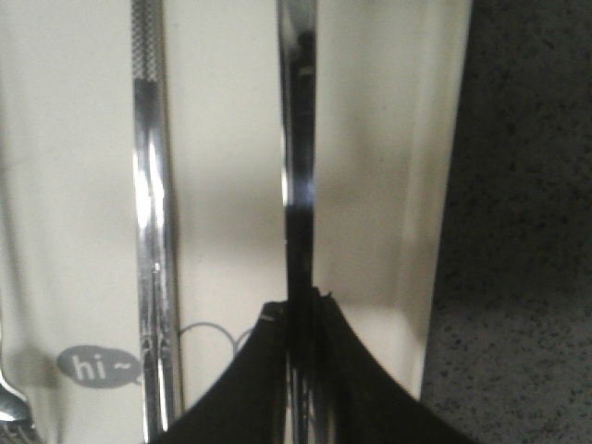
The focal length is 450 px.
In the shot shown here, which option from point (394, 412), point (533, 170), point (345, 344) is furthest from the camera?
point (533, 170)

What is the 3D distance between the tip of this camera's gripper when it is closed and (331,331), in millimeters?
24

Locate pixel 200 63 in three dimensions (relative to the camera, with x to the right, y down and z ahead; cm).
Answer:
(-2.8, -4.4, 13.6)

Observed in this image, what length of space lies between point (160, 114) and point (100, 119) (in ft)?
0.064

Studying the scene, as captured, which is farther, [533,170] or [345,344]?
[533,170]

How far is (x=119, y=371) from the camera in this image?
0.167 meters

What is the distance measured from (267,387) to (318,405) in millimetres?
30

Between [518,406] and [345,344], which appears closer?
[345,344]

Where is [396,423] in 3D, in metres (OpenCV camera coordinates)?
(0.015, 0.030, 0.065)

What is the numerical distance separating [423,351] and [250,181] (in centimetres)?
8.3

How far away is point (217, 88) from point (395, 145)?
2.22 inches

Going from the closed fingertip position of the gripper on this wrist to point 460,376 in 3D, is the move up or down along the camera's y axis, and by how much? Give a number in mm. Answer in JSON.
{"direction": "down", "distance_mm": 25}

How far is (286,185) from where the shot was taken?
11.8cm

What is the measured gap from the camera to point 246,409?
6.9 centimetres

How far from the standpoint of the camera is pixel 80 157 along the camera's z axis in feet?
0.480

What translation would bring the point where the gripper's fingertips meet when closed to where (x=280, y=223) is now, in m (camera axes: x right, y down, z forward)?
(-0.007, -0.028, 0.031)

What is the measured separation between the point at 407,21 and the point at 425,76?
1.6 cm

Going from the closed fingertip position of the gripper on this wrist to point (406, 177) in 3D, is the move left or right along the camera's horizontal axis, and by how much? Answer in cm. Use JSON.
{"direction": "right", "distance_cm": 3.2}

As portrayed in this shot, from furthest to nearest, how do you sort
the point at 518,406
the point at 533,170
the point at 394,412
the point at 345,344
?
the point at 518,406
the point at 533,170
the point at 345,344
the point at 394,412

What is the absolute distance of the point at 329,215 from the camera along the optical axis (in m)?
0.146

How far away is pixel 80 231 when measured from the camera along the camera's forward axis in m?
0.153

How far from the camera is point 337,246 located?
14.8 centimetres

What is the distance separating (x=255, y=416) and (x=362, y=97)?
0.317ft

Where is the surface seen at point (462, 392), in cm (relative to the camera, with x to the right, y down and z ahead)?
(5.9, 6.3, 16.0)

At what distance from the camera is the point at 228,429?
64 mm

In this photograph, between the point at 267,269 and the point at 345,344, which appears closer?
the point at 345,344

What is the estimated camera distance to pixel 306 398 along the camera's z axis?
0.415 ft
